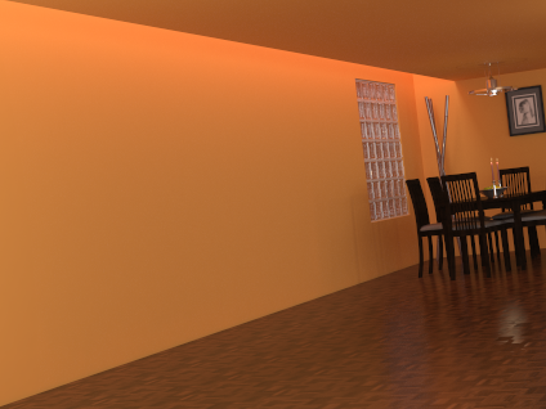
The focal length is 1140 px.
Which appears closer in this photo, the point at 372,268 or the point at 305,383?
the point at 305,383

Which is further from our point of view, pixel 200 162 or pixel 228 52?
pixel 228 52

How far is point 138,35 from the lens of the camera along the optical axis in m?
6.57

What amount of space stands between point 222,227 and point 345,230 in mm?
2112

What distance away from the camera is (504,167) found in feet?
35.8

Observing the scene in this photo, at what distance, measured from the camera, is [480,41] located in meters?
7.97

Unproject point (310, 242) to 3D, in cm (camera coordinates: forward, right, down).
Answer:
(851, 29, 28)

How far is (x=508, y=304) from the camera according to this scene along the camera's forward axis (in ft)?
21.8

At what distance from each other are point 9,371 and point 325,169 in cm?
407

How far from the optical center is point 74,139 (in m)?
5.91

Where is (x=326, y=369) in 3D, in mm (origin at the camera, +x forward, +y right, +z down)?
(5055, 238, 727)

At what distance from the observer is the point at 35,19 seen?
18.7 feet

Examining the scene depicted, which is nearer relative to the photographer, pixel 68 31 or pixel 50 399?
pixel 50 399

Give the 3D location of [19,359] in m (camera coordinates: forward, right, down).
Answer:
(5.37, -1.14, 0.70)

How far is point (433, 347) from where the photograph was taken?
5.30 metres

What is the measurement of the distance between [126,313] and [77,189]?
75 centimetres

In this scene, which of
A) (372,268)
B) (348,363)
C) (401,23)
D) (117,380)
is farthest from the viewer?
(372,268)

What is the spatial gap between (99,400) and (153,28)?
99.8 inches

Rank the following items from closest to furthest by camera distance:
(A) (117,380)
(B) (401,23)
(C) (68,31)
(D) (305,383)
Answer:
(D) (305,383) → (A) (117,380) → (C) (68,31) → (B) (401,23)

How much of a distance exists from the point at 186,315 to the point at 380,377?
2.28 m

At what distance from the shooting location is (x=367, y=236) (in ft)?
31.6

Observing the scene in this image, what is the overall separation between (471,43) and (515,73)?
9.72 ft

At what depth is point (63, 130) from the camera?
19.2 ft
